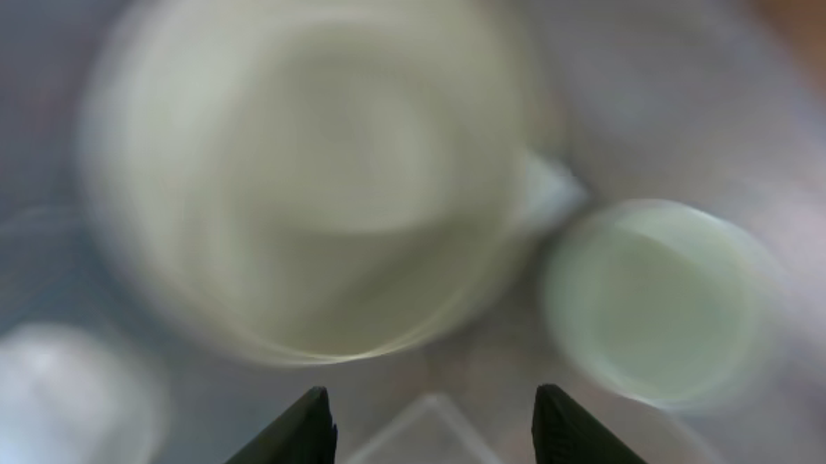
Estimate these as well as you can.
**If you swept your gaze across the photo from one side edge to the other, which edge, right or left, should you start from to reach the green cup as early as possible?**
right

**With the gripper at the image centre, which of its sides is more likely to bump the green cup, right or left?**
right

